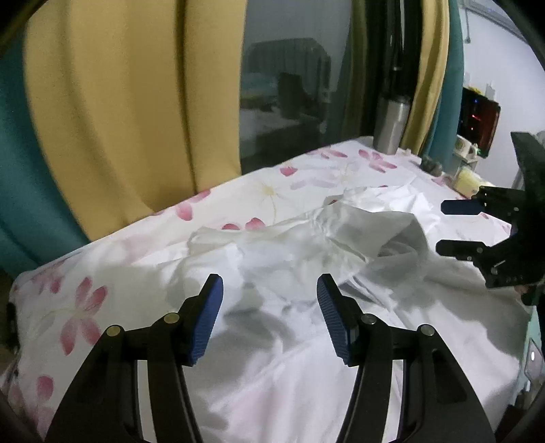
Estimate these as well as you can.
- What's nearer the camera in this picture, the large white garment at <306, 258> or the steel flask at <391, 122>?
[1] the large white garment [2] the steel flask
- [1]
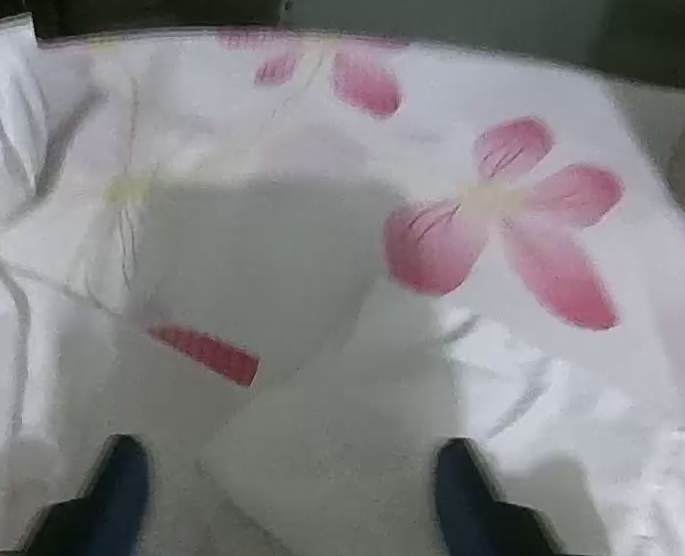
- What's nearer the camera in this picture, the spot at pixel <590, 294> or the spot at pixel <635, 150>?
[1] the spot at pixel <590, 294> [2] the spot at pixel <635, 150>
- [1]
